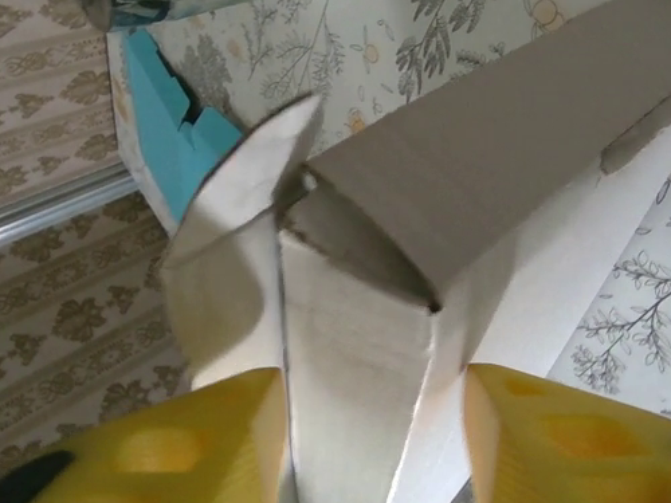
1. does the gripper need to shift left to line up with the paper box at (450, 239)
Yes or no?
no
